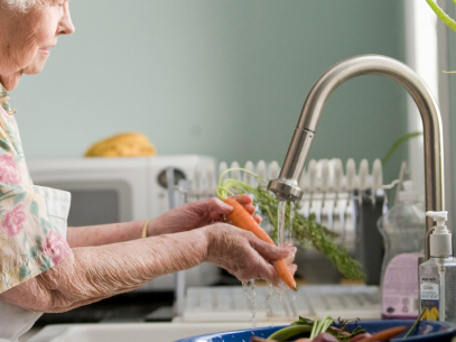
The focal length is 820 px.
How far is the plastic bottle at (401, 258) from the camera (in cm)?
153.5
